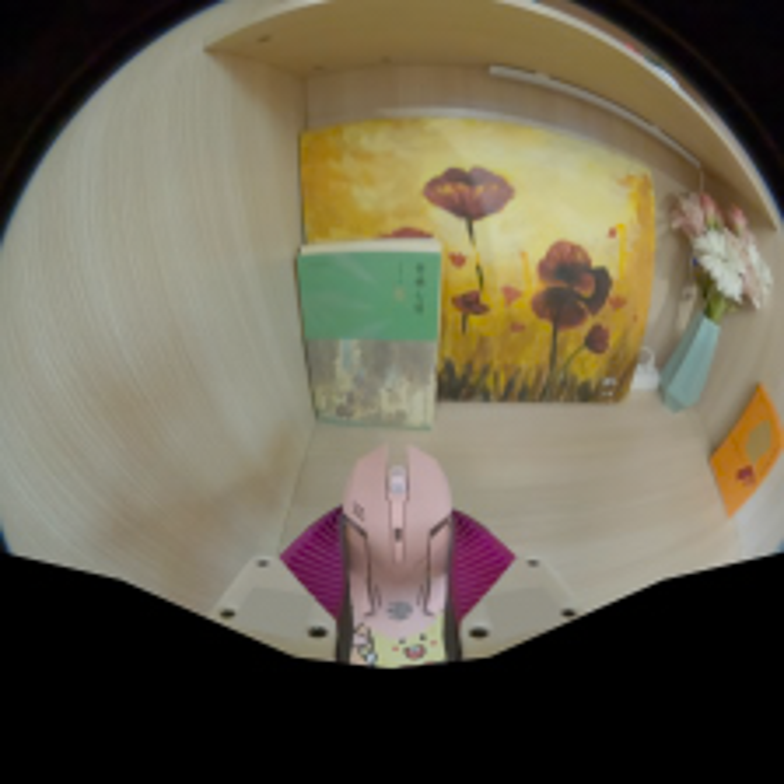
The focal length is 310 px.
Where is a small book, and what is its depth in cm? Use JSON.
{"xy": [372, 309], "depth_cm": 34.7}
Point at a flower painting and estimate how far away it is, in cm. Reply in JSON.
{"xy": [544, 239], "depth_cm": 31.1}
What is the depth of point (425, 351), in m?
0.366
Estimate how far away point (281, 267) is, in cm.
30.5
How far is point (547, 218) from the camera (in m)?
0.296
